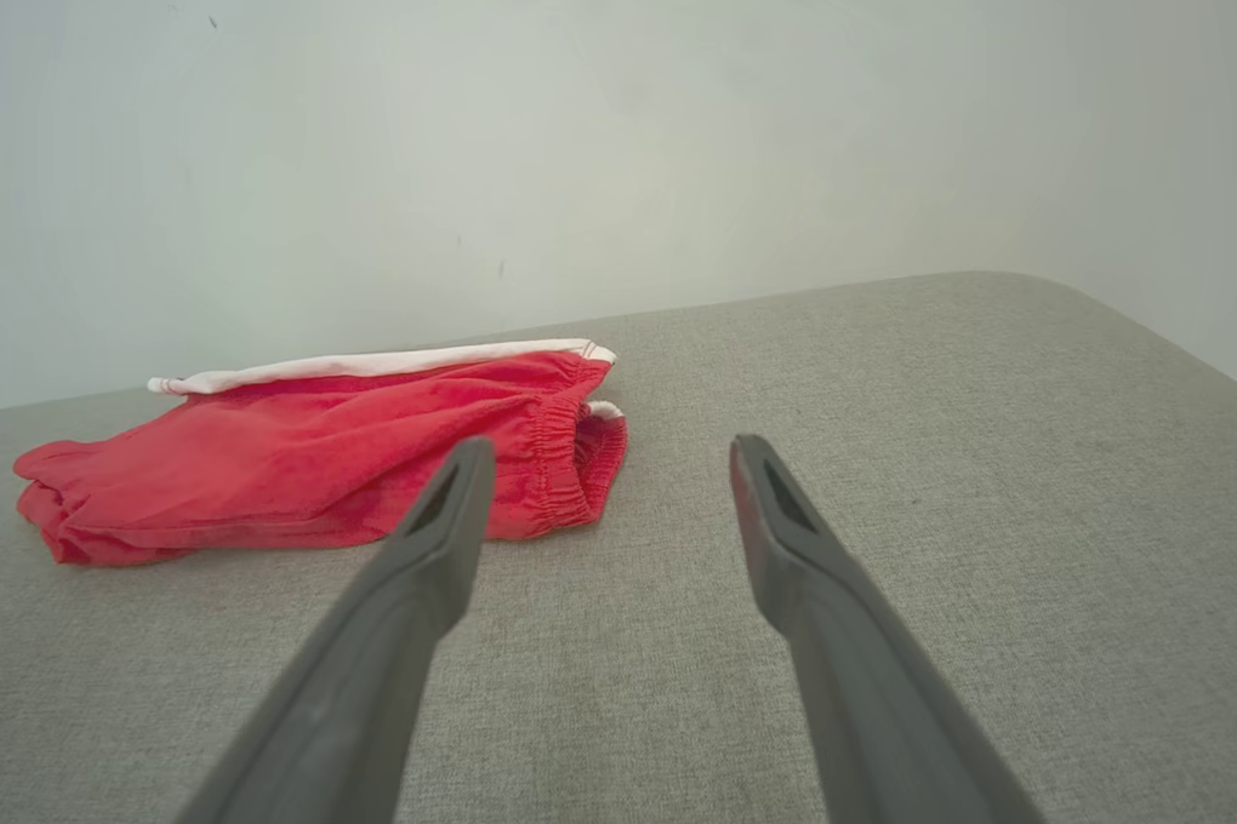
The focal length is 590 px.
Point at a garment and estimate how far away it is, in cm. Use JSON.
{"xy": [290, 461], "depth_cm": 23.1}
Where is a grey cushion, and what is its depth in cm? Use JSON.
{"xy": [1132, 548], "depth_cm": 21.6}
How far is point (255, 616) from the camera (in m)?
0.230
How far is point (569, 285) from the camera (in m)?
0.591
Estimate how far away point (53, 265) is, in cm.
56.1
